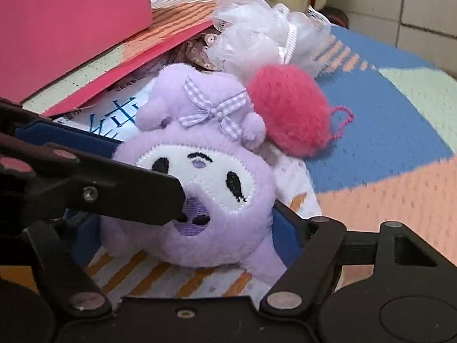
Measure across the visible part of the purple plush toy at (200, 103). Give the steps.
Real size ≈ 4.9 cm
Opposite edges: (150, 95), (256, 113)
Size in the image = √((256 - 150)² + (113 - 95)²) = 108 px
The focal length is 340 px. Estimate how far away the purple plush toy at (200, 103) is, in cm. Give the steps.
Distance from the camera = focal length · real size / size in the image = 340 · 4.9 / 108 = 15.4 cm
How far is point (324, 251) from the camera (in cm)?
7.8
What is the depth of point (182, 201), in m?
0.116
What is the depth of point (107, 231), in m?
0.132
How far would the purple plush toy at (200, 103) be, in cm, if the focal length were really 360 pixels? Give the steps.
Distance from the camera = focal length · real size / size in the image = 360 · 4.9 / 108 = 16.3 cm
